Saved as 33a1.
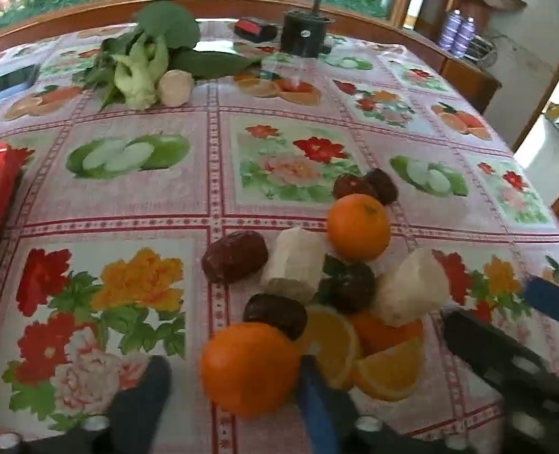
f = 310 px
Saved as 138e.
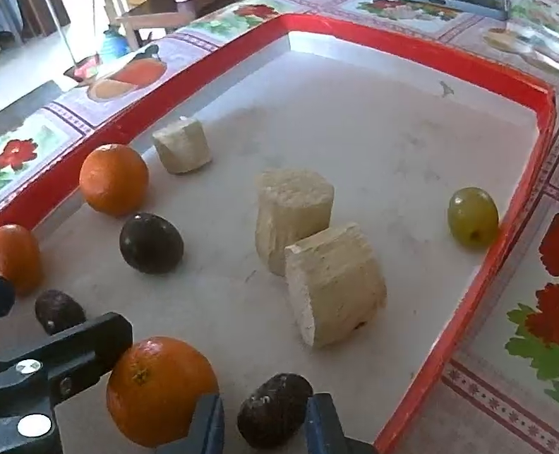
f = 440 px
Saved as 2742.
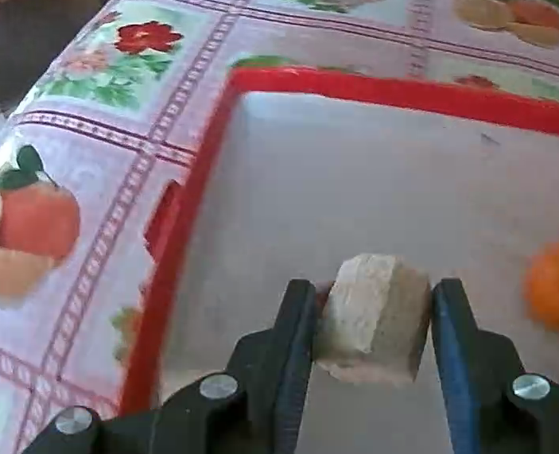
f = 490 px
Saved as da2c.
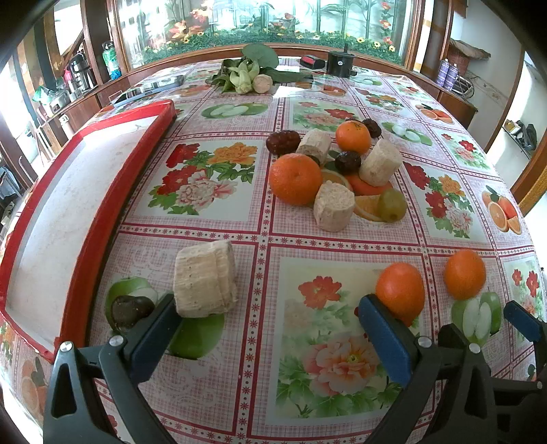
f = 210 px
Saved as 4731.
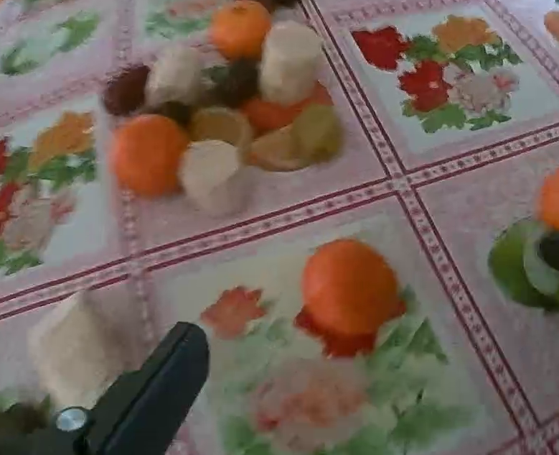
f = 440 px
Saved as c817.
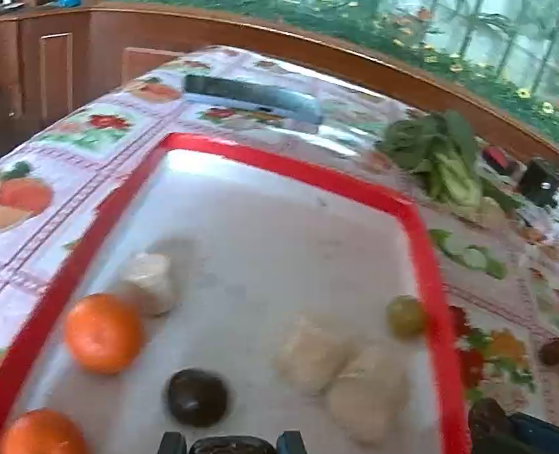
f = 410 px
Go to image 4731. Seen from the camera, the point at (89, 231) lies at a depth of 0.19 meters.
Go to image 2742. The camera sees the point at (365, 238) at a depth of 0.20 meters.
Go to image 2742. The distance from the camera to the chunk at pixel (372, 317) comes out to 0.11 meters.
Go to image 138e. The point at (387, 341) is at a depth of 0.15 meters.
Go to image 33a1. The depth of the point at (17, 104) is 0.23 meters.
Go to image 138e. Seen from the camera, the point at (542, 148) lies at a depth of 0.17 meters.
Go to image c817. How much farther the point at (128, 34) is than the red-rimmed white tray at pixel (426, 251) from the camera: 0.94 meters.
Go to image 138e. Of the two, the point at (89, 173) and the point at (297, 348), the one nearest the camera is the point at (297, 348).
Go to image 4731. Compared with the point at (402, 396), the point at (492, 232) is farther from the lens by 0.03 meters.
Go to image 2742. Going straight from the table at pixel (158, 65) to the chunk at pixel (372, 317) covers 0.21 meters.
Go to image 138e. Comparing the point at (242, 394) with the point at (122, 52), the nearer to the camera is the point at (242, 394).
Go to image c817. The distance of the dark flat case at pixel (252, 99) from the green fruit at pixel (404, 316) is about 0.32 meters.
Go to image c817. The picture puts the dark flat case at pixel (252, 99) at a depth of 0.47 meters.
